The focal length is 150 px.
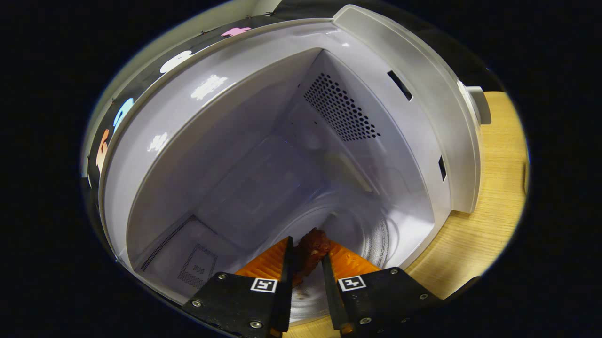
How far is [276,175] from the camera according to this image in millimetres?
265

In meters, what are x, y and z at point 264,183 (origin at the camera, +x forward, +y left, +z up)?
(0.263, 0.068, -0.023)

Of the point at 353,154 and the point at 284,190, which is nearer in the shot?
the point at 353,154

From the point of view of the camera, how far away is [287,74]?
68mm

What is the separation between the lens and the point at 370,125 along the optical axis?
85 mm

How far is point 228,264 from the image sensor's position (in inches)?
8.70

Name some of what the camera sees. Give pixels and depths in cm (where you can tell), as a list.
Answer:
- glass turntable [376, 234]
- food [311, 249]: 10.8 cm
- open microwave oven [264, 155]

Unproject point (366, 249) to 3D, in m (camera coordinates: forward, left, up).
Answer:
(0.129, -0.069, -0.094)

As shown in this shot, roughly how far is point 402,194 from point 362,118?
89 mm

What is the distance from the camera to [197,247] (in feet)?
0.635

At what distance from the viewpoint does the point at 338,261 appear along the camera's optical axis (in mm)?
90

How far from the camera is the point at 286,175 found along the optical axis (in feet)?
0.887

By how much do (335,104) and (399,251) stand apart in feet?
0.521

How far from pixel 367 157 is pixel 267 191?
0.199m

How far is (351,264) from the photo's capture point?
0.276ft

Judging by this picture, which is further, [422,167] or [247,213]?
[247,213]

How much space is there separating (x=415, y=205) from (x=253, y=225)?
0.282 meters

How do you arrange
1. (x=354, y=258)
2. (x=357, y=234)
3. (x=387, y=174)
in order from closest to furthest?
1. (x=354, y=258)
2. (x=387, y=174)
3. (x=357, y=234)
